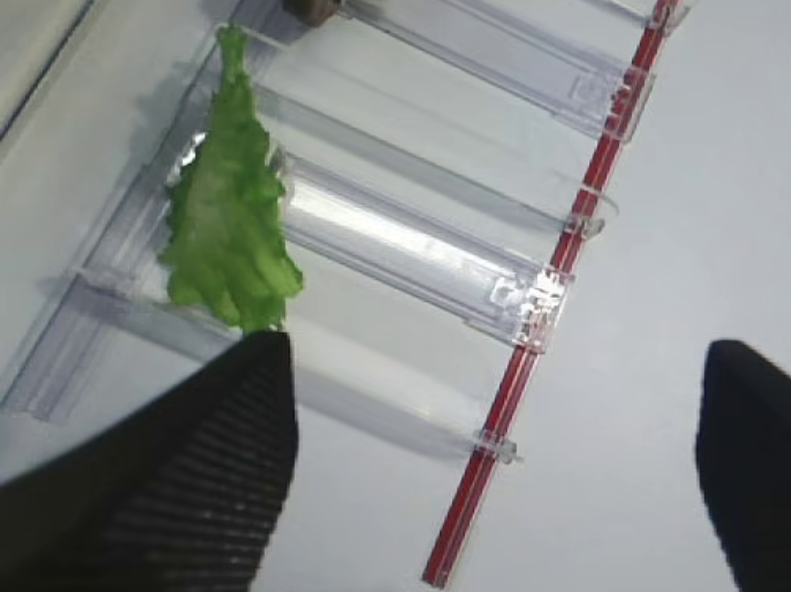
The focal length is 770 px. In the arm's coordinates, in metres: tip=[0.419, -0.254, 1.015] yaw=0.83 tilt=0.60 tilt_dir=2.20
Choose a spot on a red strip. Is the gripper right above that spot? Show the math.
Red strip: at (481, 465)
Spot straight below the gripper: (434, 378)
Gap right in the image ≈ 0.020 m
Gap up in the image ≈ -0.036 m
Image right, in the arm's axes = (cos(yaw), sin(yaw)) = (cos(0.83), sin(0.83)) = (0.675, 0.738)
Image up, in the arm's axes = (-sin(yaw), cos(yaw)) = (-0.738, 0.675)
Move = gap right * image right + gap up * image up = 0.020 * (0.675, 0.738) + (-0.036) * (-0.738, 0.675) = (0.040, -0.010) m
New position = tip + move = (0.419, -0.254) + (0.040, -0.010) = (0.459, -0.264) m
Distance to move = sqrt(0.040^2 + (-0.010)^2) = 0.041 m
Lined up (within 0.02 m)? 0.041 >= 0.02, so no
